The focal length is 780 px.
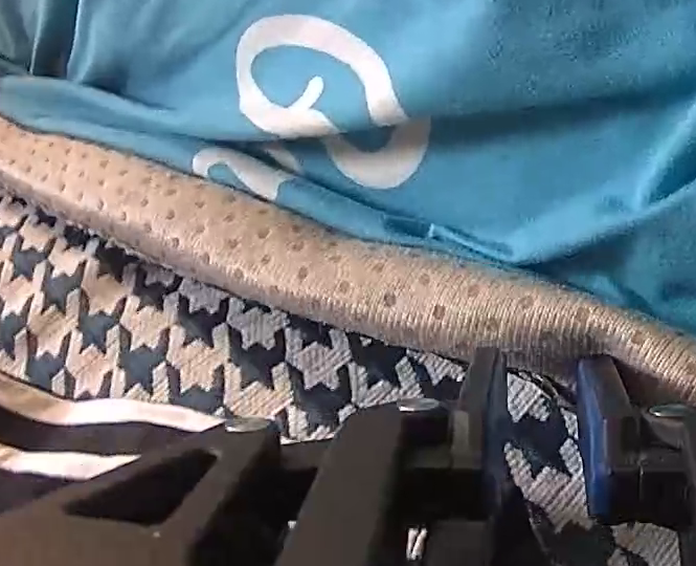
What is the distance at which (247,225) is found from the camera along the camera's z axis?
0.22 m

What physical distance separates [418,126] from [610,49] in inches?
2.18

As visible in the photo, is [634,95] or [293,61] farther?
[293,61]

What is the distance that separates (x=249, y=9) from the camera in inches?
8.58

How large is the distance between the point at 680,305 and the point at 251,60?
0.457ft

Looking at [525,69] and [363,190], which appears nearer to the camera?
[525,69]

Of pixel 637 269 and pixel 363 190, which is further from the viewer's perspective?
pixel 363 190

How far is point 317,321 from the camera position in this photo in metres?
0.21

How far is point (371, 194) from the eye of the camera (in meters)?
0.20

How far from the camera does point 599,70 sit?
148mm

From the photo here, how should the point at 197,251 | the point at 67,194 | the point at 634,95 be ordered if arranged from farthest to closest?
the point at 67,194
the point at 197,251
the point at 634,95

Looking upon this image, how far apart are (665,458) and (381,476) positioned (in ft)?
0.11

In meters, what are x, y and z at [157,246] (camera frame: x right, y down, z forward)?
(-0.058, -0.010, 0.231)

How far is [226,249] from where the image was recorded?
21.9cm

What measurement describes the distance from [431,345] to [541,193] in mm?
43

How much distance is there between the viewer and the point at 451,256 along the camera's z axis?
0.619 ft

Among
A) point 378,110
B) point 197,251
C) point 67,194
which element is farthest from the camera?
point 67,194

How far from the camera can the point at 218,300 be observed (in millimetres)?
226

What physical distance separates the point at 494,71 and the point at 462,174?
0.095 ft

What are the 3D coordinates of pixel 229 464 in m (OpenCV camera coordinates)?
(-0.014, 0.020, 0.086)

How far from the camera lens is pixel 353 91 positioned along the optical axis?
0.638 ft

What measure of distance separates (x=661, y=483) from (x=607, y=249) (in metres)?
0.08

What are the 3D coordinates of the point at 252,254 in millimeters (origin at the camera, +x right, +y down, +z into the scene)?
(-26, -7, 215)
